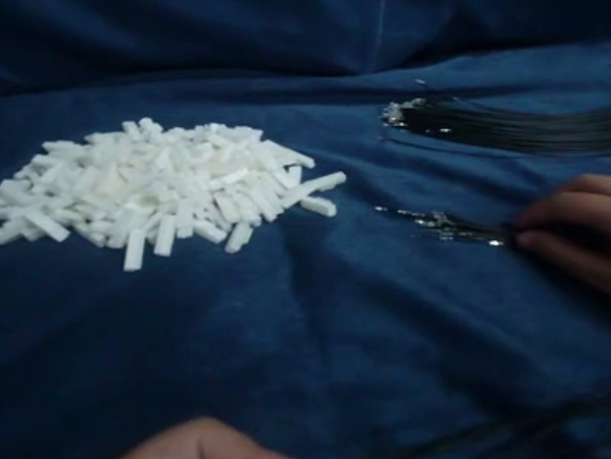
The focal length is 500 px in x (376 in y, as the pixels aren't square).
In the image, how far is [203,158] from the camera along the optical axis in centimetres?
33.2

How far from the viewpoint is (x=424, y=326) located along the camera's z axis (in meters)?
0.267

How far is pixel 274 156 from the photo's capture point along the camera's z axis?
13.87 inches

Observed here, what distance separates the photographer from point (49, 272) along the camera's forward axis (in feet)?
0.981

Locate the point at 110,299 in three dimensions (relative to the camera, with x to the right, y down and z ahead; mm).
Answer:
(-102, 46, 285)

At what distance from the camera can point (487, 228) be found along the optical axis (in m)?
0.313

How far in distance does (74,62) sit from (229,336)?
304mm

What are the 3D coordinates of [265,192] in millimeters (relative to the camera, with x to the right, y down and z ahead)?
(-26, -32, 327)

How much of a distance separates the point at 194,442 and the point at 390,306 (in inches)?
4.77

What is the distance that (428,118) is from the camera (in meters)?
0.403

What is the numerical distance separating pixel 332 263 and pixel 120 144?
0.623 feet

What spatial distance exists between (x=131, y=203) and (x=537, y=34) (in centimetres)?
44.3

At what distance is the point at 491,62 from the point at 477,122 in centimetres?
13.3

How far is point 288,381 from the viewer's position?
9.91 inches

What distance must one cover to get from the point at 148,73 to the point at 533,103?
0.340m

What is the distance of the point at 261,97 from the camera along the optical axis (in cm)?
41.5

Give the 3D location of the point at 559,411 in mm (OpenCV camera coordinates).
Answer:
(103, 94, 234)

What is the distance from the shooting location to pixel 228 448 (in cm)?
19.0
